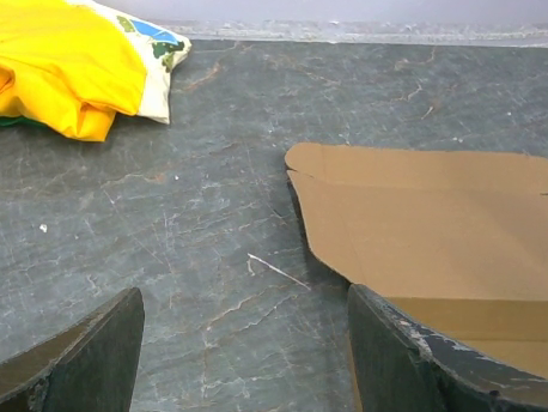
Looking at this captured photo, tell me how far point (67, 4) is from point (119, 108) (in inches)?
6.93

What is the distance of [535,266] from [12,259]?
0.491 metres

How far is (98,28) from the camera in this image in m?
0.533

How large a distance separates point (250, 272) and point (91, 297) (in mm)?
146

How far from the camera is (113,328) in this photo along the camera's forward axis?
113mm

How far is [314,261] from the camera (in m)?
0.457

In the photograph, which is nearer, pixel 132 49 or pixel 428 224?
pixel 428 224

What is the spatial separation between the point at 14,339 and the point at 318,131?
1.306ft

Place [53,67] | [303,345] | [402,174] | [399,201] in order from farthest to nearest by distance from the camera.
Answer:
[402,174], [399,201], [53,67], [303,345]

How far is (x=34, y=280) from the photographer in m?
0.404

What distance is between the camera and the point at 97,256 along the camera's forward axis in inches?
16.86

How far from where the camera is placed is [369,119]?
60.9cm

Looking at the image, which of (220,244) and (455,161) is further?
(455,161)

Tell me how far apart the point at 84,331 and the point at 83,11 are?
546mm

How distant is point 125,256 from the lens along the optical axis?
43.2 centimetres

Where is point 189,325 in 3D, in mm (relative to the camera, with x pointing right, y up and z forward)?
(-74, -104, 398)

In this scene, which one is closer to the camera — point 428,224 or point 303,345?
point 303,345

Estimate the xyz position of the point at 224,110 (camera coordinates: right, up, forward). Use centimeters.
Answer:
(-6.2, 11.7, 58.4)

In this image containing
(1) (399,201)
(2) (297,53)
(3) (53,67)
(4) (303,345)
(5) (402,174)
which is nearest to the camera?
(4) (303,345)

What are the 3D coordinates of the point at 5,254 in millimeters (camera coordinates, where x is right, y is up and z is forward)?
(-250, -45, 417)

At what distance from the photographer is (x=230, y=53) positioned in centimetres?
66.2

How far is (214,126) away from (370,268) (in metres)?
0.259

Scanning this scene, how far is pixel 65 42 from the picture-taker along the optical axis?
0.489 metres
